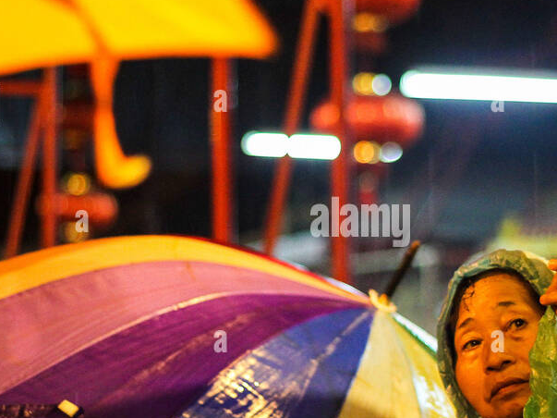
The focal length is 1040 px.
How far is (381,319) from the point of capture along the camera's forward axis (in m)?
3.07

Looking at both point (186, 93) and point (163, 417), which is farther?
point (186, 93)

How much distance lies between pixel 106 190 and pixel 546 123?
7.44 meters

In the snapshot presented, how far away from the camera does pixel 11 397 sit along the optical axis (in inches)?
96.0

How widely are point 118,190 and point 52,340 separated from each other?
55.1ft

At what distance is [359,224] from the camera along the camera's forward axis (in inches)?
236

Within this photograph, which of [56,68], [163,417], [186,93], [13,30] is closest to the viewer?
[163,417]

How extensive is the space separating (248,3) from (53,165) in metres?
4.04

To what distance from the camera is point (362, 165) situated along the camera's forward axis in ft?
47.9

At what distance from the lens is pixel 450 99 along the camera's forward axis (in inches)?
629

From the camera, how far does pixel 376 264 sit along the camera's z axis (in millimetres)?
13369

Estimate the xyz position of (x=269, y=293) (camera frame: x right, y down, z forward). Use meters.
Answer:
(-0.03, 0.24, 2.91)

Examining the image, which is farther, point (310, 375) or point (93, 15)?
point (93, 15)

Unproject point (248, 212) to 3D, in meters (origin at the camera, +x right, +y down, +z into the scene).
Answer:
(-0.54, 0.07, 19.50)

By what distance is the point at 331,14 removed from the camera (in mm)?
6834

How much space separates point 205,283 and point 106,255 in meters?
0.28

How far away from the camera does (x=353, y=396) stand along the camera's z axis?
2.77 m

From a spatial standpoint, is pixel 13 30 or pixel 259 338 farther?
pixel 13 30

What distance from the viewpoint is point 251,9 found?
498 cm

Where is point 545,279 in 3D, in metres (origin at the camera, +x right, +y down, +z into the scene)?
(0.68, 0.18, 2.60)

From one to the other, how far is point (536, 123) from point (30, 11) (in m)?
12.5

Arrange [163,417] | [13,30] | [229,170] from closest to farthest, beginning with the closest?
[163,417] < [13,30] < [229,170]

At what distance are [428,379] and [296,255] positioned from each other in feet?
44.6
